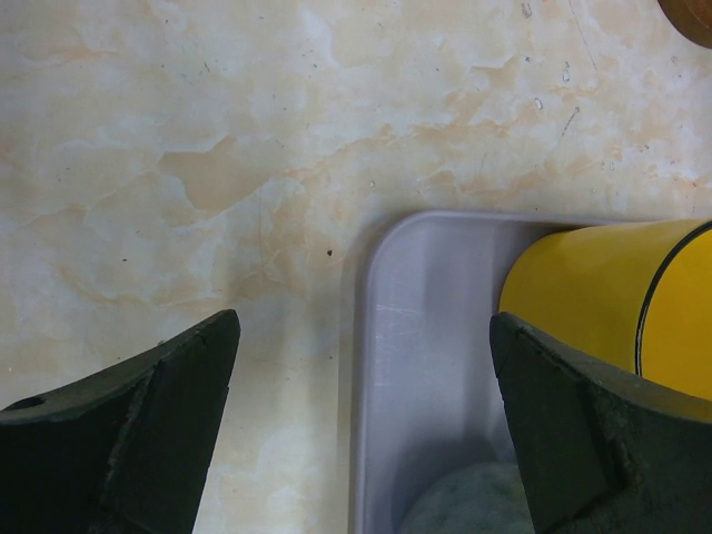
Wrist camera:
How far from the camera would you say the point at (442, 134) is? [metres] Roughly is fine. around 0.21 m
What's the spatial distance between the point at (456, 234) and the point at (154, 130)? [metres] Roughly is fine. around 0.14 m
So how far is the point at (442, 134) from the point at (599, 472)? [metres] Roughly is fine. around 0.16 m
